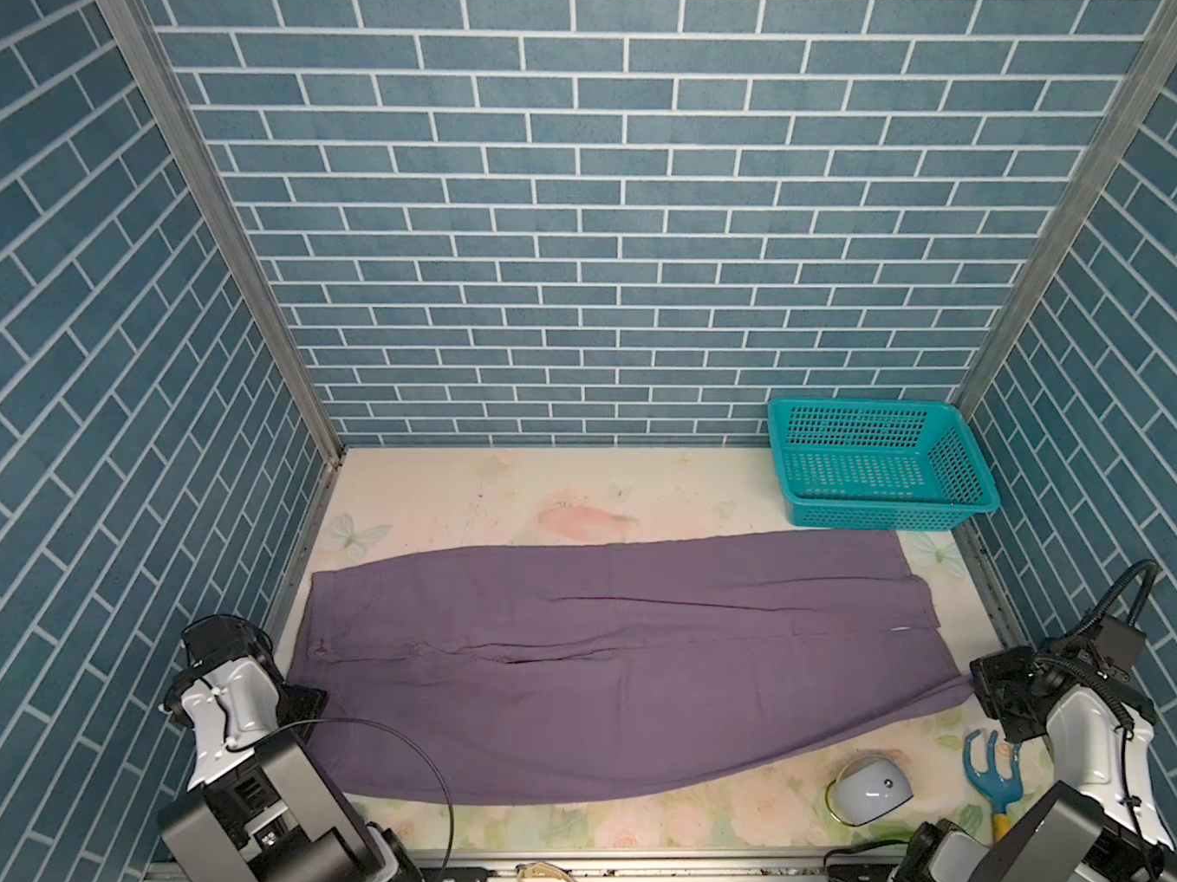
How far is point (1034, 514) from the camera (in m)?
0.993
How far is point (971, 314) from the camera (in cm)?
105.5
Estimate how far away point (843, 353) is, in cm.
111.1
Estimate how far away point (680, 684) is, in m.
0.929
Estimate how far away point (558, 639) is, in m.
0.975
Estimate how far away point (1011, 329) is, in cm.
103.5
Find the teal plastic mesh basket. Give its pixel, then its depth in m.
(836, 463), 1.217 m
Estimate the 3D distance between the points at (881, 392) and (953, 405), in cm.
13.5
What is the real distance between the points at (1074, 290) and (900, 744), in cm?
69.9
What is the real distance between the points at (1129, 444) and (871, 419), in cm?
42.3
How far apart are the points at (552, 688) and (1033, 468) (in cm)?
82.0
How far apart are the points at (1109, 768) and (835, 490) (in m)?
0.732
